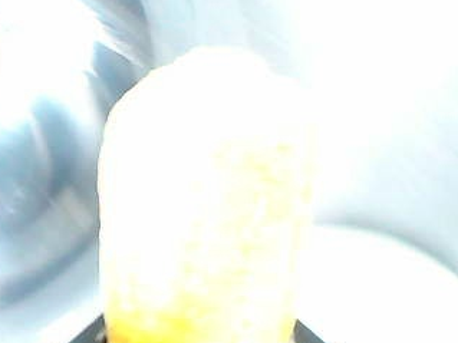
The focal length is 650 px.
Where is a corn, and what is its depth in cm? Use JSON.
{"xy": [201, 333], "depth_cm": 10.1}
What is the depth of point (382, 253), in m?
0.345
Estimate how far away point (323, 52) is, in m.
0.385
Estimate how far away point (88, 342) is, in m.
0.114
